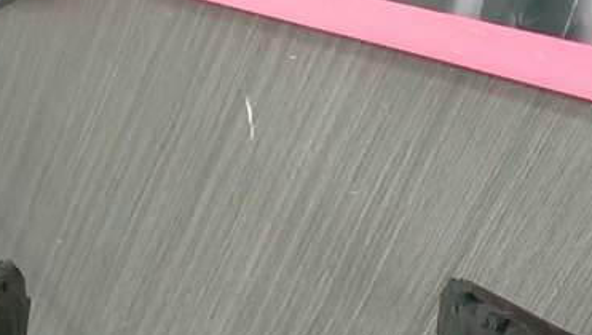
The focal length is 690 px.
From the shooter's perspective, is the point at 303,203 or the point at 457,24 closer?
the point at 457,24

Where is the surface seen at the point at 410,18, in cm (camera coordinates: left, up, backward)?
(-5.7, 7.4, -35.6)

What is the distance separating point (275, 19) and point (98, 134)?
15.2 centimetres

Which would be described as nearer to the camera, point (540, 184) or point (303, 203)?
point (540, 184)

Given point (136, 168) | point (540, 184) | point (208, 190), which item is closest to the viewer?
point (540, 184)

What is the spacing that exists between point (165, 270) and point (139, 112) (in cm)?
10.4

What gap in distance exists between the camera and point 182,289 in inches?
16.31

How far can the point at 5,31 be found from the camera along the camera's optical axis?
524mm

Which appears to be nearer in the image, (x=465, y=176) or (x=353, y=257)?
(x=465, y=176)

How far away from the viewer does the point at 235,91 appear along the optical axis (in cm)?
40.9

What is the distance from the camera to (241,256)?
0.395m

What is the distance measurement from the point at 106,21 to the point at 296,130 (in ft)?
0.570

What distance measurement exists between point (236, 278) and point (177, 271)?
0.044 metres

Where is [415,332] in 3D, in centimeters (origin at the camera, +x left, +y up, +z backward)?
(-5.8, -8.1, -34.0)

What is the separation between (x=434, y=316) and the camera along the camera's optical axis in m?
0.336

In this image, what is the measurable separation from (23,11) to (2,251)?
0.598ft

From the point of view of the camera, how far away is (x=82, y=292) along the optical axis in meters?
0.458

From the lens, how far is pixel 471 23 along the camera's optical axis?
0.341 metres

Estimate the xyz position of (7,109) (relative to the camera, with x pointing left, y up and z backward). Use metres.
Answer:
(0.222, 0.045, -0.516)

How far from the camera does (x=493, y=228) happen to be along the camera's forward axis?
32.6 centimetres

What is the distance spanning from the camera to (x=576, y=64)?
0.314 m

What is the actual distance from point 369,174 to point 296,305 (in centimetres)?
8.2

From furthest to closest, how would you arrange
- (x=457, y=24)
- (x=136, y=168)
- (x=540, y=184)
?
(x=136, y=168) → (x=457, y=24) → (x=540, y=184)
